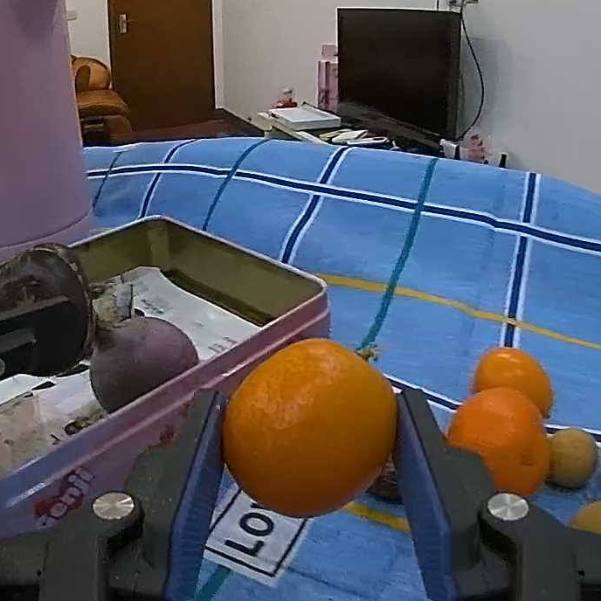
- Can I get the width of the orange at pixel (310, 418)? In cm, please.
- 3.5 cm
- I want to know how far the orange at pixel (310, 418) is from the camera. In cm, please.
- 10.3 cm
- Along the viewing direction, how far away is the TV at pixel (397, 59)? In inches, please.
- 73.7 in
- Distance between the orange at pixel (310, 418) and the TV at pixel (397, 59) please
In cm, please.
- 196.9 cm
